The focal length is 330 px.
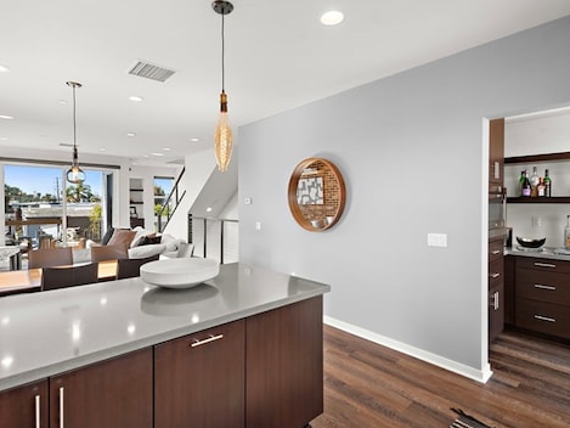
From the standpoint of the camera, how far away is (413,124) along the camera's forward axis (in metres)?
2.93

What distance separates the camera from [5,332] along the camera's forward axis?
1269 millimetres

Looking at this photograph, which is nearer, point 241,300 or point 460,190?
point 241,300

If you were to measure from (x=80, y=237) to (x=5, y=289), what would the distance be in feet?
21.1

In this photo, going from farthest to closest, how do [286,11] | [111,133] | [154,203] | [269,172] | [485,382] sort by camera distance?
1. [154,203]
2. [111,133]
3. [269,172]
4. [485,382]
5. [286,11]

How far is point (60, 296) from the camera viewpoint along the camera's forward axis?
1765mm

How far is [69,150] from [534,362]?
29.8 feet

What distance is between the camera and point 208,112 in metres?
4.27

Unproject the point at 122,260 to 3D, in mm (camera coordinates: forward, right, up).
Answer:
(2817, -1406, -403)

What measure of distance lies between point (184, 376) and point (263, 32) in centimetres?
216

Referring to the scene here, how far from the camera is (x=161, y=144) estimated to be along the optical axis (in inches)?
257

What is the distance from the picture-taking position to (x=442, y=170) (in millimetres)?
2750

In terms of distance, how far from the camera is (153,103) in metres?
3.89

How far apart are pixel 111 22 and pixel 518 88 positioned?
9.33 ft

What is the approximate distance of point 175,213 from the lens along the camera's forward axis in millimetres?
8235

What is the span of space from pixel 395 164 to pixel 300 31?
1479mm

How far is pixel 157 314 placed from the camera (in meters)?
1.50

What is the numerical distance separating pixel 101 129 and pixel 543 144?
20.1ft

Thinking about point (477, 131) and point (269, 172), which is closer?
point (477, 131)

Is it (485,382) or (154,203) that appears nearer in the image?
(485,382)

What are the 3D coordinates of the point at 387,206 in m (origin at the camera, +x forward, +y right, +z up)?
(3.16, 0.98, 0.08)

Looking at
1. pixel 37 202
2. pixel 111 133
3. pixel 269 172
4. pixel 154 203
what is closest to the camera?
pixel 269 172

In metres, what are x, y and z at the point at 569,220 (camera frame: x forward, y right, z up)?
(3.59, 3.11, -0.07)
